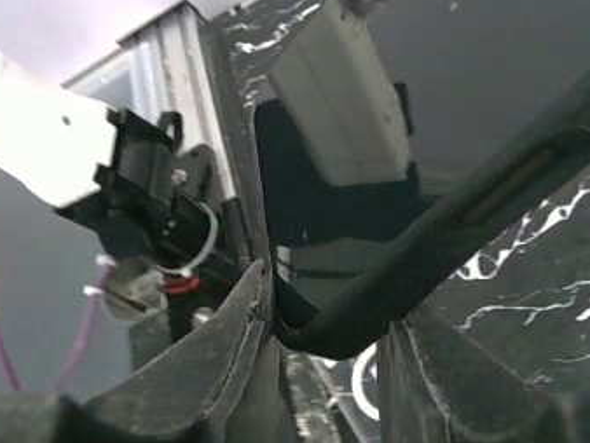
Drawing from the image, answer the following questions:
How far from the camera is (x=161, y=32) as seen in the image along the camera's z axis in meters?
0.769

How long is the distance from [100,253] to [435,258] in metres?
0.588

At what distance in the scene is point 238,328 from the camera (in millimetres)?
106

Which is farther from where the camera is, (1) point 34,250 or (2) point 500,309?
(1) point 34,250

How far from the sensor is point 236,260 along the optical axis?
571mm

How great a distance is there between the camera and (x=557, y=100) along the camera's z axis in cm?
8.0

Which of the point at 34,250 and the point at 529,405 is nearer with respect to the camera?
the point at 529,405

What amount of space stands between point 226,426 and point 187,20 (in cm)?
73.1

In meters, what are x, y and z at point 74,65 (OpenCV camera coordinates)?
(-0.256, -0.182, 0.804)

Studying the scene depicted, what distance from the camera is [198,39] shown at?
2.390 ft

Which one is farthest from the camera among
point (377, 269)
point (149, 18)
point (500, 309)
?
point (149, 18)

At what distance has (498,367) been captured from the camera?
0.298ft

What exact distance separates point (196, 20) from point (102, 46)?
0.121m

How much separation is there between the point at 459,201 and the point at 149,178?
16.53 inches

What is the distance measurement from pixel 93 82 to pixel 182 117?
219mm

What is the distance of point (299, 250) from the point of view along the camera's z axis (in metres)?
0.125

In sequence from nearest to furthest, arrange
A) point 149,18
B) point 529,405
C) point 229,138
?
point 529,405, point 229,138, point 149,18

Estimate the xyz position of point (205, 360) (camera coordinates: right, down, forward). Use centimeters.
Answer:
(-1.2, 1.8, 9.3)

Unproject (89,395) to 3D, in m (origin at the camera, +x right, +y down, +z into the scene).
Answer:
(-0.169, 0.143, 0.585)

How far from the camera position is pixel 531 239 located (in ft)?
1.469

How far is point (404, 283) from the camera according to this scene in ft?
0.333

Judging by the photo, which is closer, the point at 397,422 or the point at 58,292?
the point at 397,422
